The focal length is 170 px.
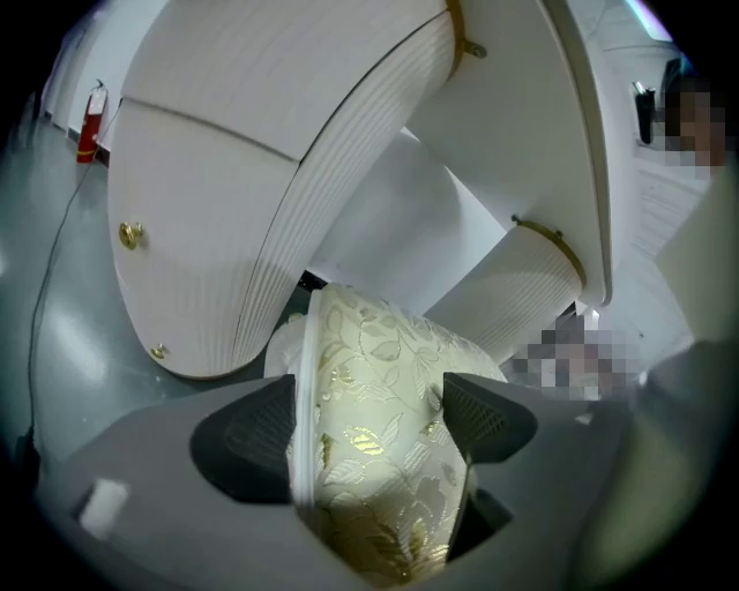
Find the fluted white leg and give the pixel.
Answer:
(346,196)

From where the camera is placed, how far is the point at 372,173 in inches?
21.23
